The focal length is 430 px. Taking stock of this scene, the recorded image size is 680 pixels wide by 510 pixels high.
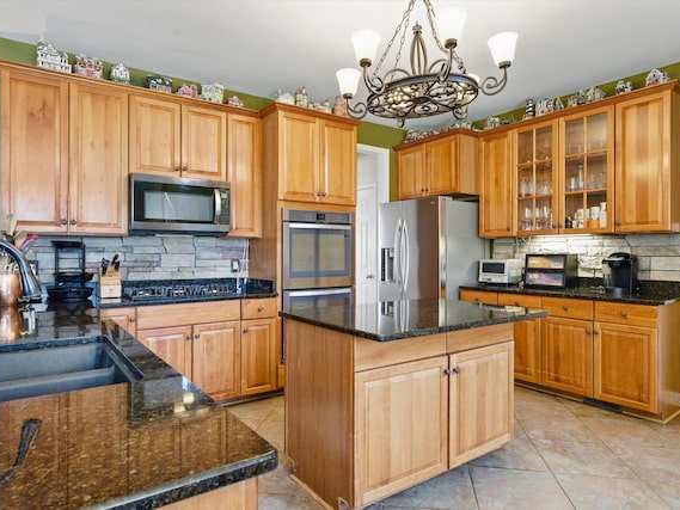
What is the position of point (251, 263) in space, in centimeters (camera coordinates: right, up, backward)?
(-83, -8, -407)

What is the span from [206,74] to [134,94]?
677mm

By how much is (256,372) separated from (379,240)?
2146 mm

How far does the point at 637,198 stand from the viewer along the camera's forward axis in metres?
3.46

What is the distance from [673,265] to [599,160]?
1.04 meters

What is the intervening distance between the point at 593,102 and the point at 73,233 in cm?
426

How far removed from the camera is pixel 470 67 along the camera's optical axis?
362 centimetres

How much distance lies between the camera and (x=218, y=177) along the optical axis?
3.66 meters

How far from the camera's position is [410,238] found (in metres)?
4.57

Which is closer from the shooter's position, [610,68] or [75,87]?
[75,87]

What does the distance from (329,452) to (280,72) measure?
298cm

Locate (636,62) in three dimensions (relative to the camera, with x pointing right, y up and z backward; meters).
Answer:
(2.38, 1.55, -3.51)

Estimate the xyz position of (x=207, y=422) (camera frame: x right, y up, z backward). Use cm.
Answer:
(-24, -30, -78)

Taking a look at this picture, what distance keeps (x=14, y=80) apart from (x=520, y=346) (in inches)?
175

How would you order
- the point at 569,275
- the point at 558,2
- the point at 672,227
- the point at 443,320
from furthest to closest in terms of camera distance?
the point at 569,275, the point at 672,227, the point at 558,2, the point at 443,320

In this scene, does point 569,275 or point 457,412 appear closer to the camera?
point 457,412

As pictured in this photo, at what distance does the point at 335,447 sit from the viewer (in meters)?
2.00

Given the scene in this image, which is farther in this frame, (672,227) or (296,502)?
(672,227)

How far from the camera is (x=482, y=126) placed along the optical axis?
497cm

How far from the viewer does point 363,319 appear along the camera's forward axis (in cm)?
211

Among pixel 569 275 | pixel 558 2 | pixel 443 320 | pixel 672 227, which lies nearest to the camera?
pixel 443 320

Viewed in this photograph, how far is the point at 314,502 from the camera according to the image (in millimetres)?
2118

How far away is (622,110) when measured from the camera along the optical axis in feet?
11.7
